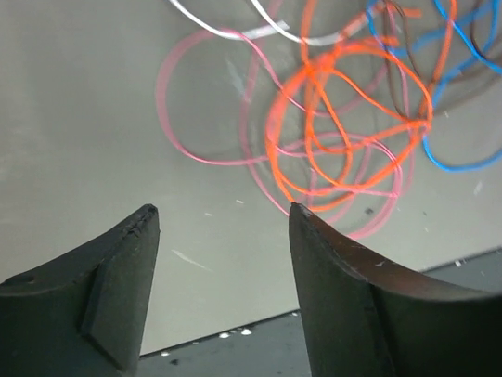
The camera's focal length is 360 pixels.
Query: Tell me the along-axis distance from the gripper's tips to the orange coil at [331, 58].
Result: 103 mm
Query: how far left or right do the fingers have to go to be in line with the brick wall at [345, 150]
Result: Not in view
